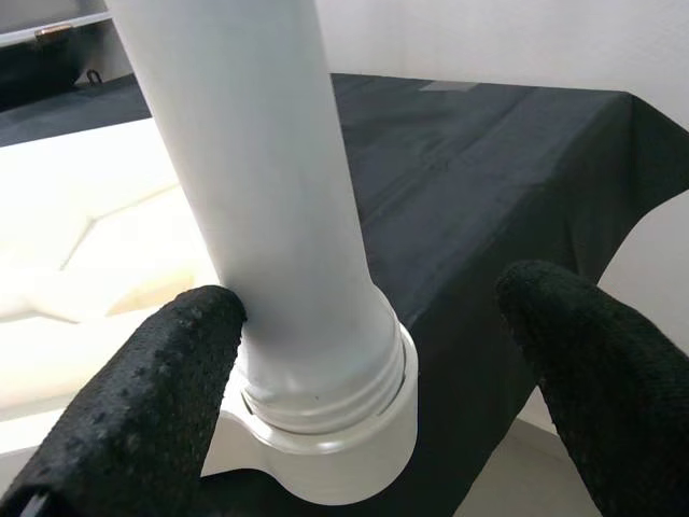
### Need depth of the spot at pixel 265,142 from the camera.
7.9 cm.

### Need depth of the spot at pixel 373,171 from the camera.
36.5 cm.

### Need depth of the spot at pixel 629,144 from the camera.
41.9 cm.

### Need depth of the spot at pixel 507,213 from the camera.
30.2 cm.

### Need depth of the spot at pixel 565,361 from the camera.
7.9 cm.

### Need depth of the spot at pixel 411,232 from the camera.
28.7 cm.

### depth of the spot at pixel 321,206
9.2 cm.

